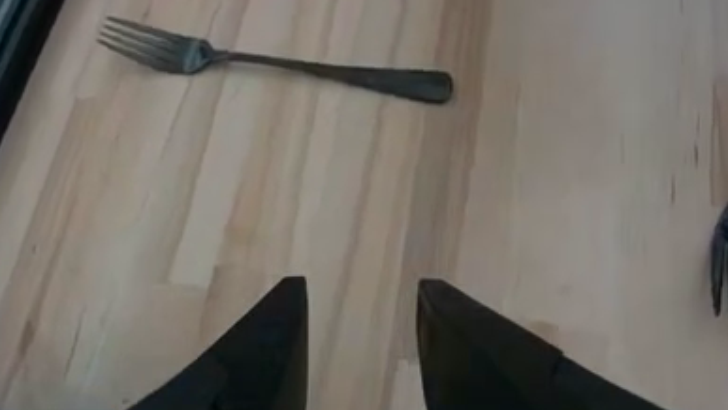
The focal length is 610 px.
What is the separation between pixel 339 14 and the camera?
35.8 centimetres

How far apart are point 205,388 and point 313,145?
0.265 m

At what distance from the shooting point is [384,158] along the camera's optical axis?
0.315 meters

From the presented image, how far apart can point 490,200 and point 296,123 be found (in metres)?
0.111

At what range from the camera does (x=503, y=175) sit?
304mm

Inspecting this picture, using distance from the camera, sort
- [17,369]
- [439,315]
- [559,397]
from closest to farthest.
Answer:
[559,397], [439,315], [17,369]

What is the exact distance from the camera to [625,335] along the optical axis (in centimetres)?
26.7

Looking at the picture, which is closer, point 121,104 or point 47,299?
point 47,299

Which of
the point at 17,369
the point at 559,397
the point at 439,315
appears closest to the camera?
the point at 559,397

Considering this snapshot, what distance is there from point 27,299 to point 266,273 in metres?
0.128

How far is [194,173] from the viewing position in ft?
1.065

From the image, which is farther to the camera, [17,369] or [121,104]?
[121,104]

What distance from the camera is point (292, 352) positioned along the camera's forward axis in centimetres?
7.6

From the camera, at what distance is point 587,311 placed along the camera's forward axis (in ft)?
0.895

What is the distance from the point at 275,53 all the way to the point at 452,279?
0.167 metres

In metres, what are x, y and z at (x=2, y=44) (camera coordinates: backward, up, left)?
(-0.358, 0.099, 0.222)

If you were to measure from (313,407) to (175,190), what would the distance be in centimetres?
13.6

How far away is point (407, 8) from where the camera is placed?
0.354 meters

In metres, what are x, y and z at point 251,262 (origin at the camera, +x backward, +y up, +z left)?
(-0.299, -0.028, 0.056)

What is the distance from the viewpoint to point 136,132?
0.340 meters

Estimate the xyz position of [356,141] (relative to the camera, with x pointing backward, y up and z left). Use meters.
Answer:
(-0.321, 0.033, 0.005)

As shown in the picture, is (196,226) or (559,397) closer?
(559,397)

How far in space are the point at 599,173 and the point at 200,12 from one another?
24.9cm
